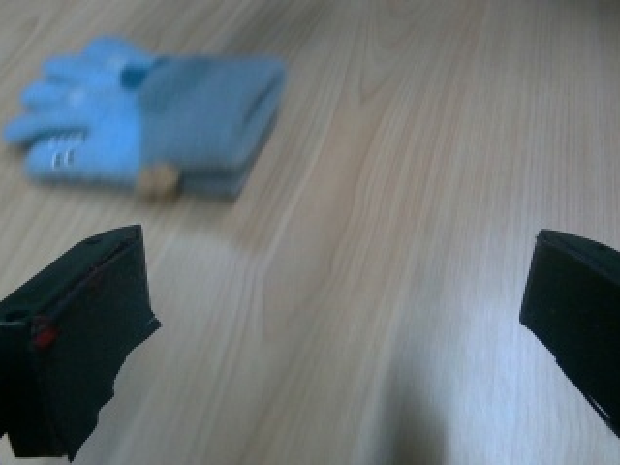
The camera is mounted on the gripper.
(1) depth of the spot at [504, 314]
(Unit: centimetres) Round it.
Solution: 15
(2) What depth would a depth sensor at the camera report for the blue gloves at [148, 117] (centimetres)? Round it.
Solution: 18
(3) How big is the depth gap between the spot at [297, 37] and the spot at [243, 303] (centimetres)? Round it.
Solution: 9
